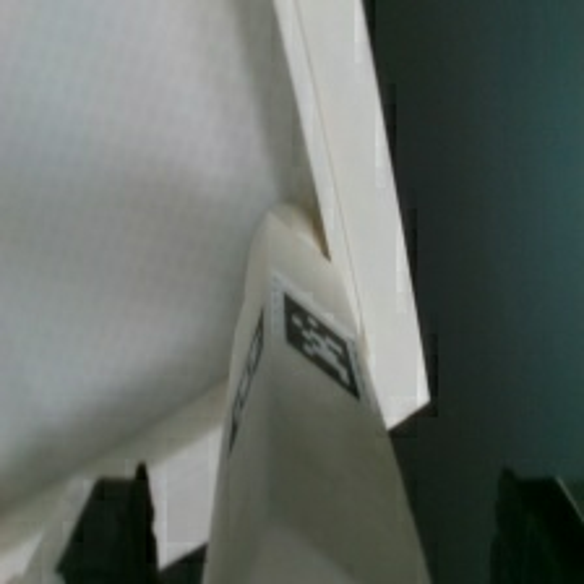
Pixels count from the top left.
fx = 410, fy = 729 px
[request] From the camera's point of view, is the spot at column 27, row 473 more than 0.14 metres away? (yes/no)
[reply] yes
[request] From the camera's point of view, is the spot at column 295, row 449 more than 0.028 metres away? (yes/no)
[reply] yes
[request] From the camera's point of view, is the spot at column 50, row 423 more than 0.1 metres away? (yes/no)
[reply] yes
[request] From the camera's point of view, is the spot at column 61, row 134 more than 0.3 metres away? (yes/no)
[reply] no
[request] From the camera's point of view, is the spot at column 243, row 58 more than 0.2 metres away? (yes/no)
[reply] no
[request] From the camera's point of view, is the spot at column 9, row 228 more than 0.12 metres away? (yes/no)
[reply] yes
